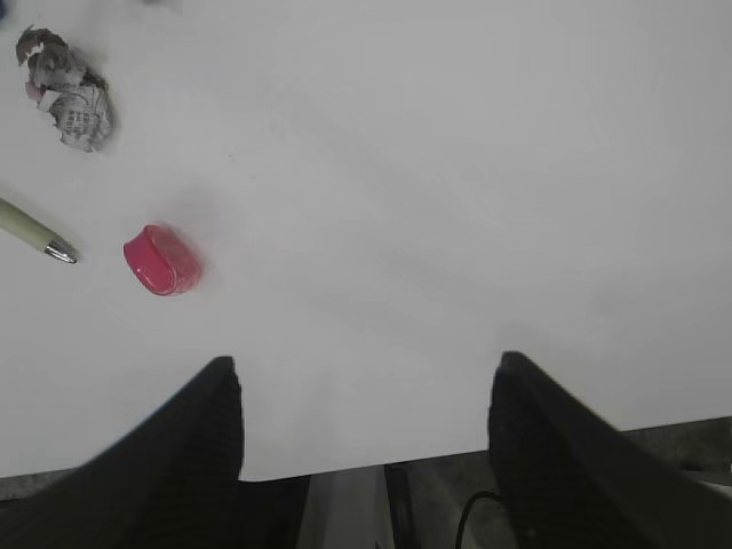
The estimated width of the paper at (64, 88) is 0.035 m.
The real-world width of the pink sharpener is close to 0.038 m.
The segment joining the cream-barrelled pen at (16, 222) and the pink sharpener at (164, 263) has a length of 0.099 m.
